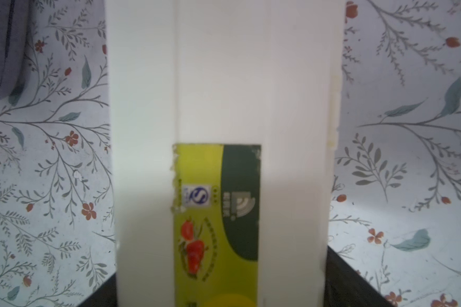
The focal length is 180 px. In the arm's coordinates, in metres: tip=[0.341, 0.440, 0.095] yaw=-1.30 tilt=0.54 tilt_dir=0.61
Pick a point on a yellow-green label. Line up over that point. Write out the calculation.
Yellow-green label: pixel (217, 180)
Spot straight below the gripper: (250, 216)
Gap right in the image ≈ 0.001 m
Gap up in the image ≈ 0.040 m
Image right, in the arm's axes = (cos(yaw), sin(yaw)) = (cos(-1.30), sin(-1.30)) = (0.267, -0.964)
Image up, in the arm's axes = (-sin(yaw), cos(yaw)) = (0.964, 0.267)
Move = gap right × image right + gap up × image up = 0.001 × (0.267, -0.964) + 0.040 × (0.964, 0.267) = (0.039, 0.010) m
Target = tip + move = (0.341, 0.440) + (0.039, 0.010) = (0.380, 0.450) m
Distance to move = √(0.039² + 0.010²) = 0.040 m
Lined up to begin with (within 0.02 m)? 0.040 ≥ 0.02, so no
